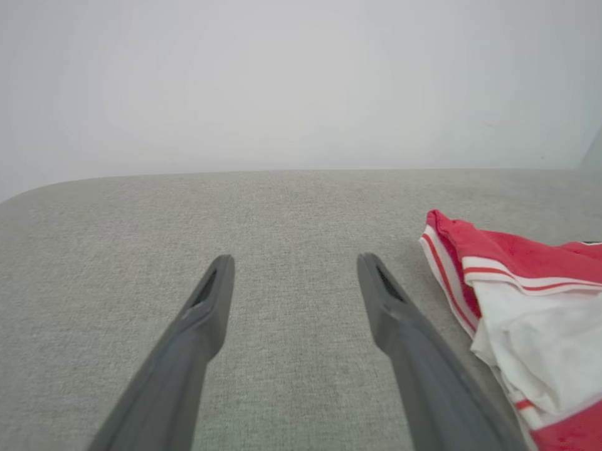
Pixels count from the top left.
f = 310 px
Question: Tell me how far into the scene the pale wall at x=274, y=81 sits, measured from the camera. I need it in cm.
Answer: About 49.2 centimeters.

Question: Need depth of the spot at x=367, y=374 from the camera. I need it in cm.
Answer: About 17.8 centimeters.

Question: Find the depth of the spot at x=392, y=158. I need it in cm.
Answer: About 60.0 centimeters.

Question: Please verify whether the lens is less than 40 centimeters from the spot at x=412, y=289. Answer yes or no.
Answer: Yes.

Question: What's the distance from my viewpoint to the spot at x=164, y=94 (cm)?
Answer: About 48.5 centimeters.

Question: what depth is the spot at x=200, y=19 at
I need it in cm.
Answer: About 42.0 centimeters.

